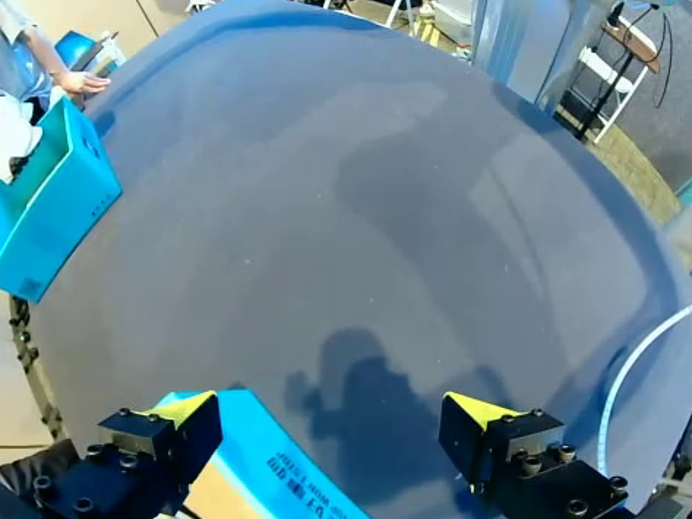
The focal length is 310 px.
> Judge whether the point at (x=474, y=503) lies more than 140 millimetres away from the camera.
yep
> Estimate the depth separation of the point at (x=347, y=89) relative to the point at (x=534, y=334). (Unit: millimetres) Number only.
158
> Compare the depth of the point at (x=113, y=331) and the wall @ (x=305, y=509). Which is farther?
point at (x=113, y=331)
